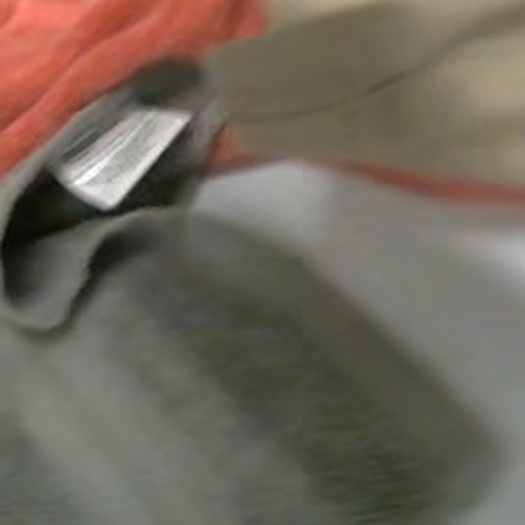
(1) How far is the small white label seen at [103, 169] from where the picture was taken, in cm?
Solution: 34.1 cm
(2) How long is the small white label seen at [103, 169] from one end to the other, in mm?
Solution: 48 mm
